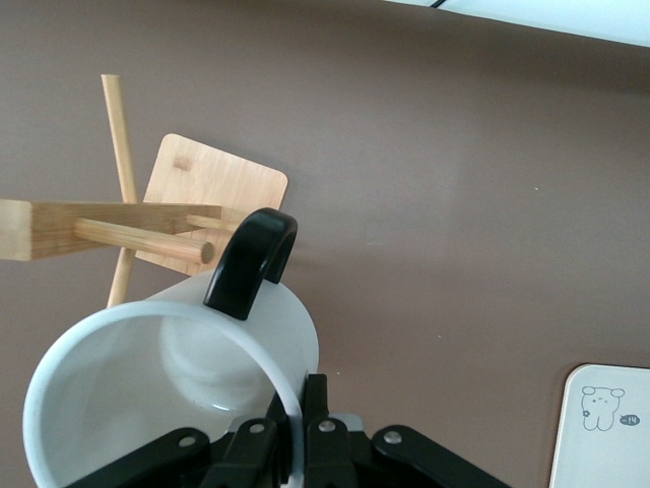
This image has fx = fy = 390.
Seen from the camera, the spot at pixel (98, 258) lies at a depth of 49.7 centimetres.
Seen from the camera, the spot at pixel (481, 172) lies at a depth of 50.3 centimetres.
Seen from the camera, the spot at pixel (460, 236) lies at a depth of 50.9 centimetres.
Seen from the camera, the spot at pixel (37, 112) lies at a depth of 47.7 centimetres.
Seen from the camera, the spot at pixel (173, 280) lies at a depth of 50.2 centimetres.
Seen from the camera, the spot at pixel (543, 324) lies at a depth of 52.5 centimetres.
